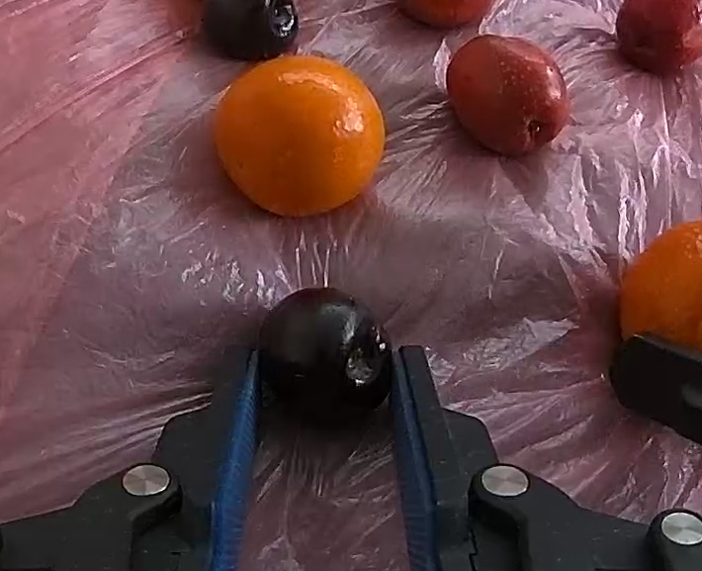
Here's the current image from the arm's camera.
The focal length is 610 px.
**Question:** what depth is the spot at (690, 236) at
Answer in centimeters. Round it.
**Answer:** Estimated at 13 cm.

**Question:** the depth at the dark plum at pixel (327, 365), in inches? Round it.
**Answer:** Roughly 4 in.

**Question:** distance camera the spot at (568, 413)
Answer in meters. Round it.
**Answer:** Close to 0.12 m.

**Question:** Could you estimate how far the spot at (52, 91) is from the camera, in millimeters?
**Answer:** The depth is 130 mm.

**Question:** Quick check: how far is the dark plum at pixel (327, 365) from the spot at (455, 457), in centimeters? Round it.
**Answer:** About 3 cm apart.

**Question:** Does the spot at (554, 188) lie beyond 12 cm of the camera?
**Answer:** yes

